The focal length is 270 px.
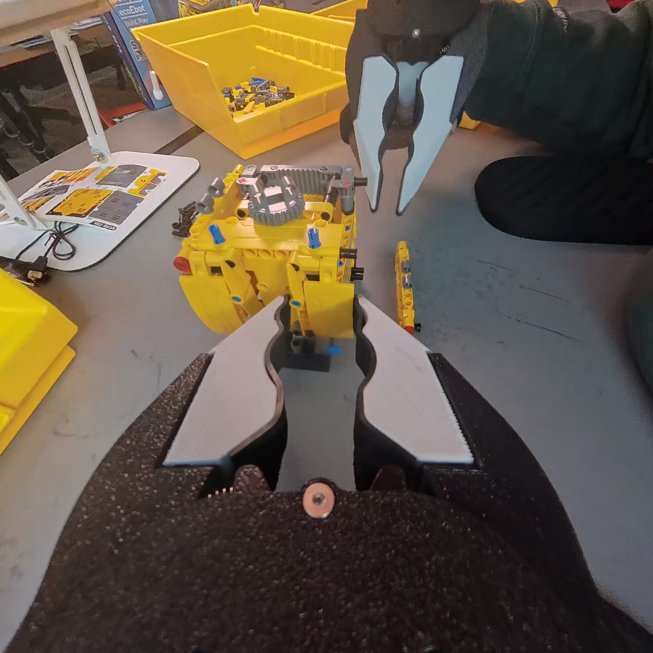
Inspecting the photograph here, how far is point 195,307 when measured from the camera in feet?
0.505

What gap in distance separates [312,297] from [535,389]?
163mm

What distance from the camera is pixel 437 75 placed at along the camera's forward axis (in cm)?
18.6

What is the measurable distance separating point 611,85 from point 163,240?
458 mm

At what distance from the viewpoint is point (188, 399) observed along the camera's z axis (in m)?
0.077

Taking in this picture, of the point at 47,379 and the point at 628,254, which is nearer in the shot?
the point at 47,379

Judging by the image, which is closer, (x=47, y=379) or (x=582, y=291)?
(x=47, y=379)

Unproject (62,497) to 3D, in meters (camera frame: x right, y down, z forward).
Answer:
(-0.157, 0.102, 0.162)

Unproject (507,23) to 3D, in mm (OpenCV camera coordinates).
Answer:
(154, -257, 233)

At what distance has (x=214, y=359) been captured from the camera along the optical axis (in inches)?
3.61

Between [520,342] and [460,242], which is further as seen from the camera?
[460,242]

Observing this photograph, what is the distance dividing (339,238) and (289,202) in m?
0.032

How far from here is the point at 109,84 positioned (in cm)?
242.7

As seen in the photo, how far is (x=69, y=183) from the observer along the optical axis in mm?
355

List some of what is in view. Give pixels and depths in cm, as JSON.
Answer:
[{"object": "grey counter", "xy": [495, 353], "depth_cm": 19.8}]

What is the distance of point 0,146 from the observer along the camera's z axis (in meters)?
1.961

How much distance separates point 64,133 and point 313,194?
10.551ft

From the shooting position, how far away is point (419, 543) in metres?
0.047
